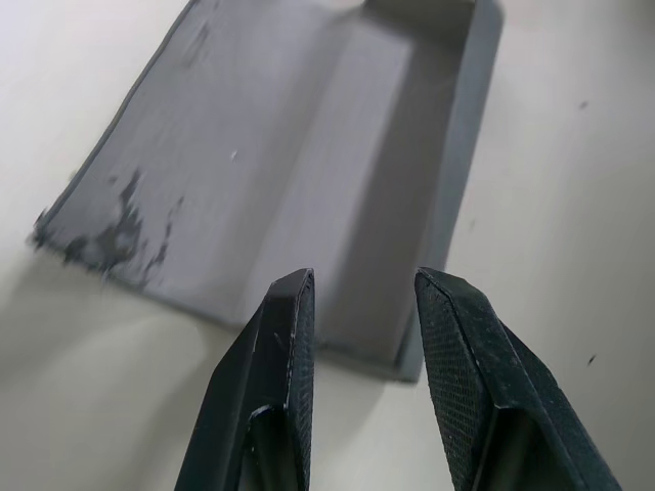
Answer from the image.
How far off is point column 197, row 238 from whoever took this picture? Answer in cm. Round it.
14
How far off is point column 335, row 205 from whoever took this picture? Answer in cm. Round it.
15
How far off is the grey flat soft case at column 298, row 184 from whoever took this picture? Answer in cm. Round it.
15
How far off is point column 172, row 208 from whoever took this picture? Answer in cm. Round it.
14
How far off is point column 169, row 293 from whoever took this picture? Answer in cm. Round it.
13
